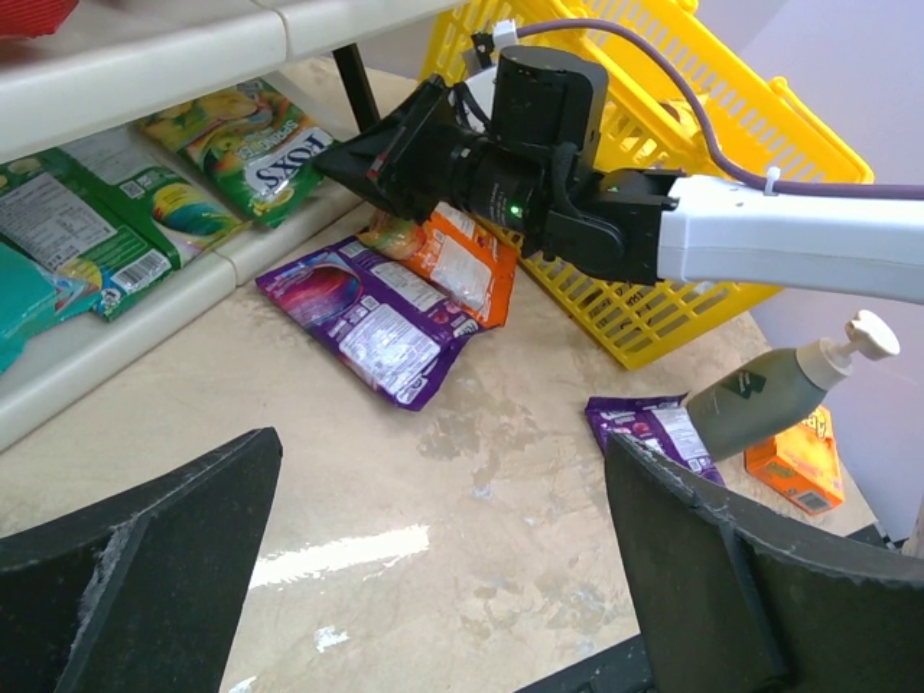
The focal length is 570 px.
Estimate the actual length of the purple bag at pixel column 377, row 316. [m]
0.155 metres, roughly.

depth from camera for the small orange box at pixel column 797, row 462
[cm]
I'd say 61.4 centimetres.

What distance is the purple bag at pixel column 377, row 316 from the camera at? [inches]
It's 18.1 inches away.

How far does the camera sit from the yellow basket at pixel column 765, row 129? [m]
Approximately 0.663 metres.

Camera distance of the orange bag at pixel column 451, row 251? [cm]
That's 54.6 centimetres.

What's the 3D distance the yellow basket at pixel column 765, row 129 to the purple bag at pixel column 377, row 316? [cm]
It comes to 52.8 centimetres.

